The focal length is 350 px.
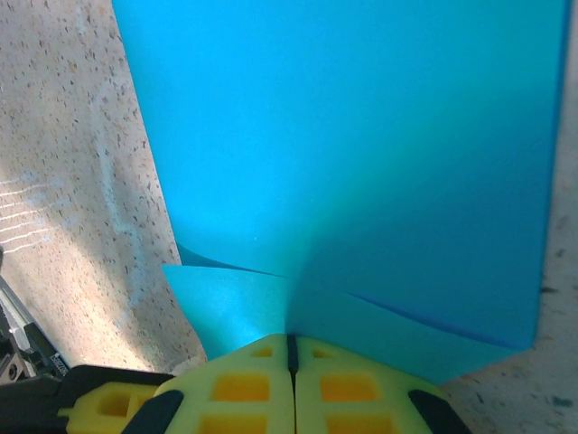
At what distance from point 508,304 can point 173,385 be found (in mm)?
59

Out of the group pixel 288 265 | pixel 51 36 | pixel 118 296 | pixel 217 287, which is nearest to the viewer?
pixel 288 265

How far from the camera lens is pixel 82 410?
0.11 m

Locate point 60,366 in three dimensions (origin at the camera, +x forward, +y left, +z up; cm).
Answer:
(35.2, 23.2, -14.7)

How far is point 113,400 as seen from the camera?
0.12 meters

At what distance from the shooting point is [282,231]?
83 millimetres

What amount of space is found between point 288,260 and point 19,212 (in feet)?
0.91

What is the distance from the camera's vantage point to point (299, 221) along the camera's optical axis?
0.08 meters

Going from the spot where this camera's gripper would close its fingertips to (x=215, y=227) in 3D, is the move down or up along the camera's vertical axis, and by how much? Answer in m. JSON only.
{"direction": "up", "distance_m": 0.033}

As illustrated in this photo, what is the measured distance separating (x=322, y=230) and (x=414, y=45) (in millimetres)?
38

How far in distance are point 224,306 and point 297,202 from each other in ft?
0.16

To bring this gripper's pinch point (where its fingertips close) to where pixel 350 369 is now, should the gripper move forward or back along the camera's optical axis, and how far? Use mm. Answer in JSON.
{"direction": "back", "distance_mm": 23}

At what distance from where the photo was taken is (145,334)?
0.552 feet

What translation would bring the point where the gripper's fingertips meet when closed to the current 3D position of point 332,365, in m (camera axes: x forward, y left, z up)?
(-0.022, -0.007, 0.005)

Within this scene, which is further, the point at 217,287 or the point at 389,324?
the point at 217,287

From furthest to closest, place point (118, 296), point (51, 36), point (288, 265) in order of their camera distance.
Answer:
1. point (118, 296)
2. point (51, 36)
3. point (288, 265)

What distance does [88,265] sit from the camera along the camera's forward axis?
7.57 inches

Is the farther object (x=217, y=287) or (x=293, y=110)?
(x=217, y=287)

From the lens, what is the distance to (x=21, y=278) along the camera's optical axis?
36.6 centimetres

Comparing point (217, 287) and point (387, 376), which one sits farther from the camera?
point (217, 287)

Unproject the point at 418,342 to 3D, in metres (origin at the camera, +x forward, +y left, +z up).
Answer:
(0.067, -0.025, -0.023)

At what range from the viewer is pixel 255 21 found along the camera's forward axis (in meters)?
0.07

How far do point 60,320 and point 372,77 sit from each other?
0.34 metres

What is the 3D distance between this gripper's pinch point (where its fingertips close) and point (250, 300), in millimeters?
19

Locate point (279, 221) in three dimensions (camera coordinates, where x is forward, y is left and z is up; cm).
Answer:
(8.2, 0.3, 0.0)

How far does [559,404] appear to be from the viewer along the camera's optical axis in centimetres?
5.5
